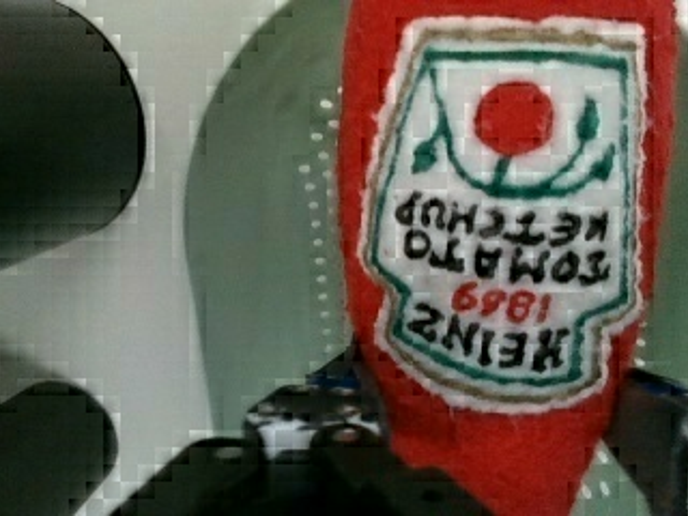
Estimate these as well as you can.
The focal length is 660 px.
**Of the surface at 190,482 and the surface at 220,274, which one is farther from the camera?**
the surface at 220,274

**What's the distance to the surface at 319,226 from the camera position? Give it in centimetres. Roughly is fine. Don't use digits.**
twenty-three centimetres

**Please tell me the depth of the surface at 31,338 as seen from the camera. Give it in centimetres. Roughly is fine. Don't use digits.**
twenty-four centimetres

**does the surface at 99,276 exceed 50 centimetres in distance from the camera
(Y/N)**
N

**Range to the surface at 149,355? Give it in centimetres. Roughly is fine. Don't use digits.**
twenty-four centimetres

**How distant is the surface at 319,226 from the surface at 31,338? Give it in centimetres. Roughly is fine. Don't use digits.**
eleven centimetres

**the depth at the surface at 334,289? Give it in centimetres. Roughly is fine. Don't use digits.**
twenty-three centimetres

